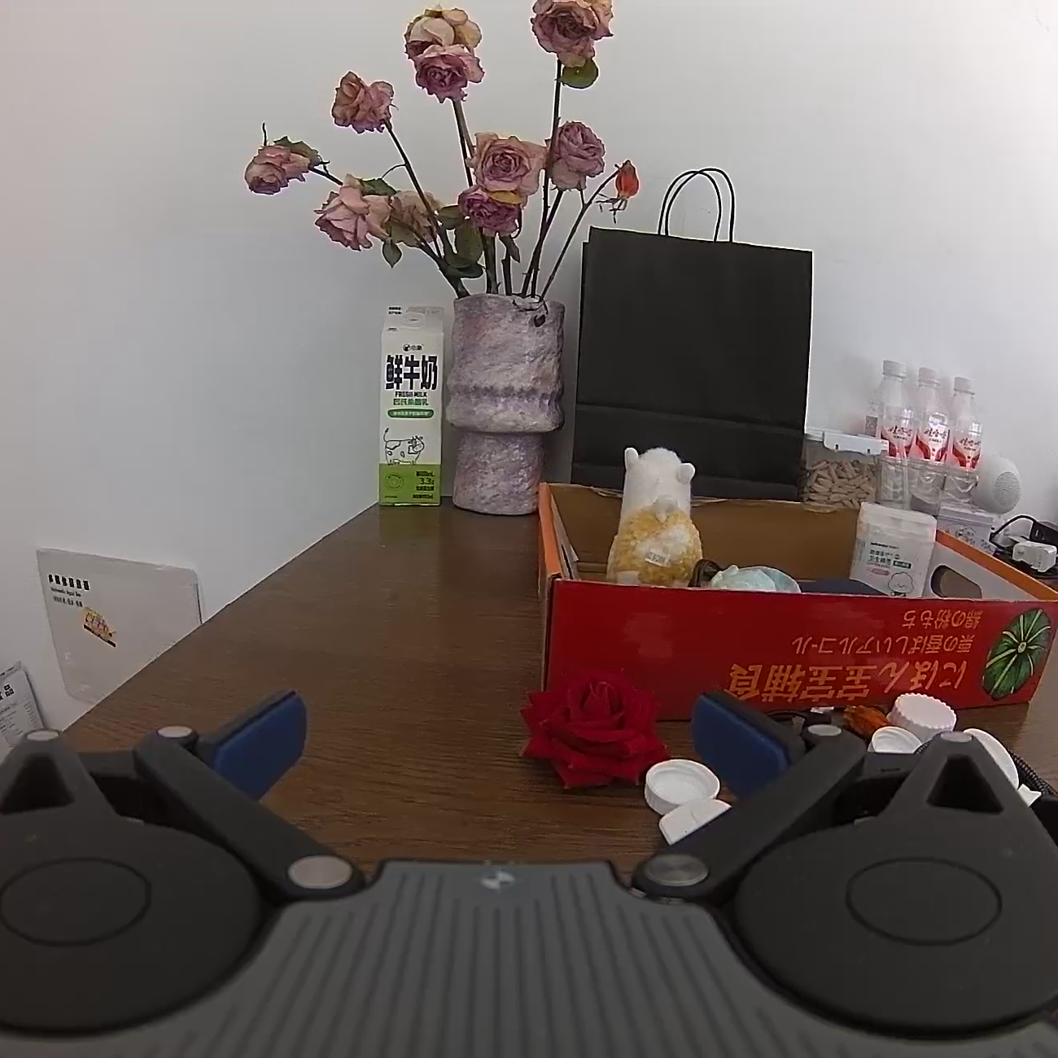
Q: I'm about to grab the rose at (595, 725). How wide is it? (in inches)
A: 2
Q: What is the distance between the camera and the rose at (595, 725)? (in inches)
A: 9
